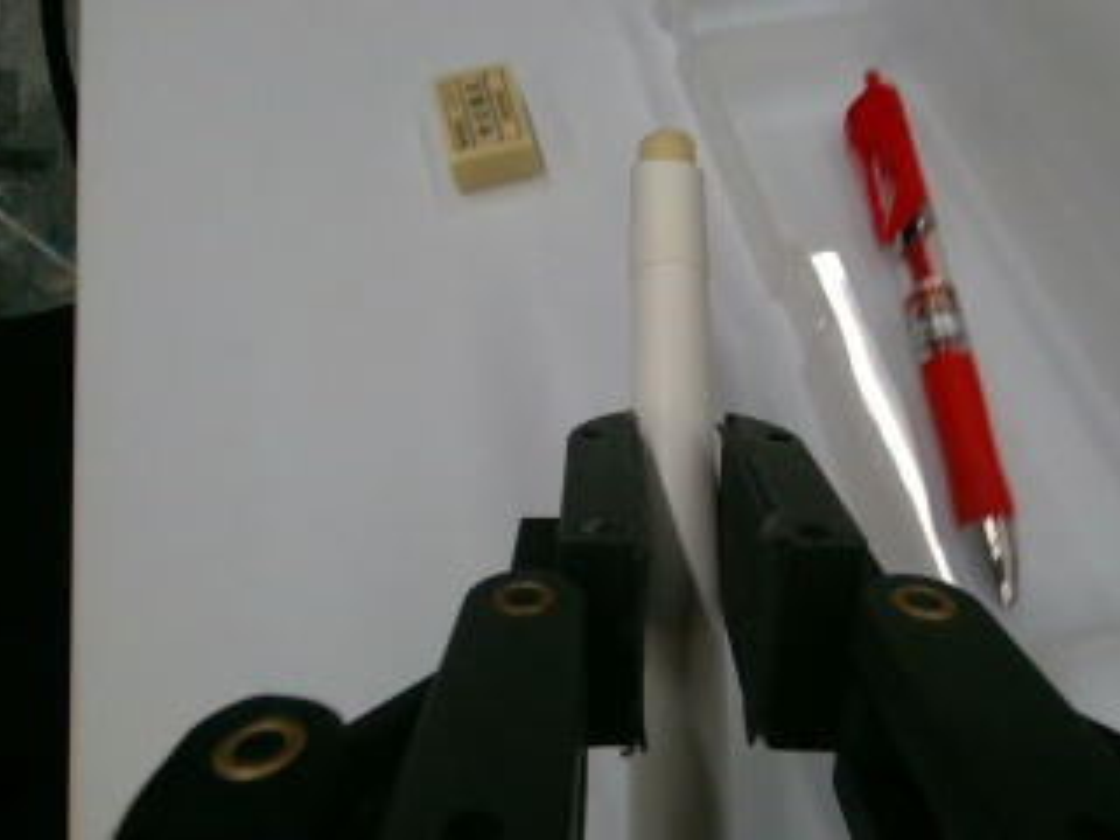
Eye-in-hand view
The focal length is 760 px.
A box must be placed so both the red pen near (925, 323) and the white pen near (666, 295) are to its left in the image. Which one should it sit just beside, the white pen near (666, 295) or the red pen near (925, 323)?
=> The red pen.
Seen from the camera, does reaching the white pen near (666, 295) from its right put the hand between the red pen near (925, 323) and the white pen near (666, 295)?
=> Yes.
By the rule that equal-sized things look smaller with distance, which of two equal-sized objects at these positions would seem smallest, the red pen near (925, 323) or the white pen near (666, 295)?
=> The red pen.
